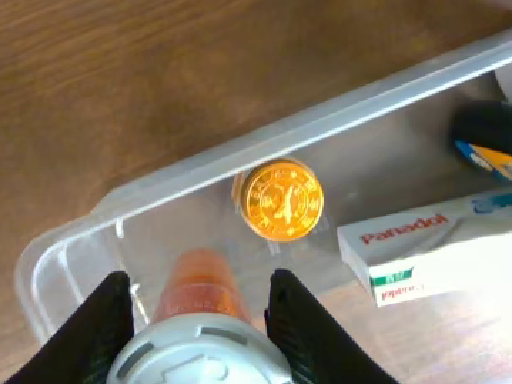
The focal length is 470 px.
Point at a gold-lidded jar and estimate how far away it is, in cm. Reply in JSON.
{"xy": [278, 194], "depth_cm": 22.4}
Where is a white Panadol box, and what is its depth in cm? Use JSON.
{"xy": [497, 237], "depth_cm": 22.7}
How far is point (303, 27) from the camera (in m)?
0.271
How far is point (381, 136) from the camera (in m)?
0.278
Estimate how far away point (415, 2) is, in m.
0.270
